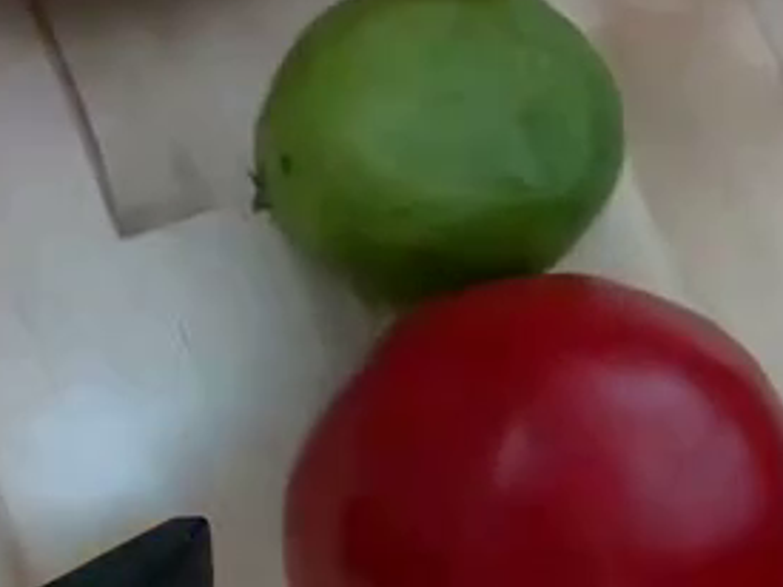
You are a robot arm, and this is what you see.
[request] Pushing the red apple from its left side in the image, would it travel toward the middle or the edge of the photo?
[reply] The edge
[request] A hand reaching in from which edge of the photo is less likely to knock the red apple, right or left?
[reply] Left
